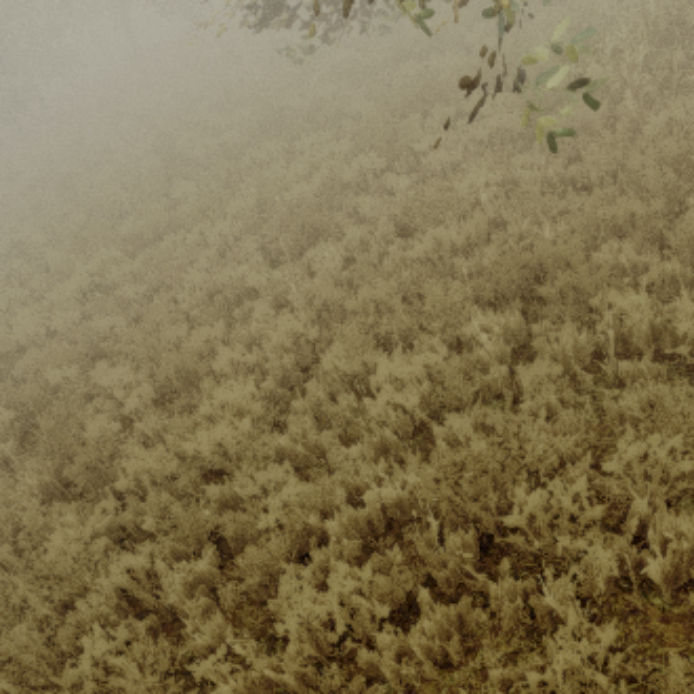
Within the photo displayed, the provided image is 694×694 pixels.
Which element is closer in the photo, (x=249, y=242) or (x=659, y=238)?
(x=659, y=238)

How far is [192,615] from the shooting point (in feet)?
14.3

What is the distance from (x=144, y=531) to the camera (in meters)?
5.97

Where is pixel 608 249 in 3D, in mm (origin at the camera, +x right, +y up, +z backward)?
(2379, 831, -6719)

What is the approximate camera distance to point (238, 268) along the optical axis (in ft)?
30.7

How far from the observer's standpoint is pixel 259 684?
409cm

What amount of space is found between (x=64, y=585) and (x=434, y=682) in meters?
3.26

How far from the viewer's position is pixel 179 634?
191 inches

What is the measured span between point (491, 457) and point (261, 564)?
1.84 meters

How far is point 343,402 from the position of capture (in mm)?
6150

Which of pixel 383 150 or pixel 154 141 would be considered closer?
pixel 383 150

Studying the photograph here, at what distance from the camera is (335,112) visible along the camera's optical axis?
13456 millimetres

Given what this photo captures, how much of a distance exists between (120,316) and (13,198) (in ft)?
42.8

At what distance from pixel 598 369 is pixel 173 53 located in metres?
30.0

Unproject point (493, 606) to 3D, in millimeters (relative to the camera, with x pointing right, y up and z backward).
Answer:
(905, -1632, -4088)

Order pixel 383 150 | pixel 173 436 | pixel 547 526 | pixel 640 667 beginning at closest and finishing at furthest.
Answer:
pixel 640 667 → pixel 547 526 → pixel 173 436 → pixel 383 150

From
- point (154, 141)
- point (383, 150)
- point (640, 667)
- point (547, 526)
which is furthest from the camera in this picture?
point (154, 141)

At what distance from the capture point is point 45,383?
352 inches

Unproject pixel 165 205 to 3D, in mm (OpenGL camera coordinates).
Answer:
(-3378, 2506, -12645)

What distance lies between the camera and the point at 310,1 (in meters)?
11.9

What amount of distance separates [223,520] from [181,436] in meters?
1.82

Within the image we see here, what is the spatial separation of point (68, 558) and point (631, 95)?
7.76m

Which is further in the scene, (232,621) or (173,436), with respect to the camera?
(173,436)
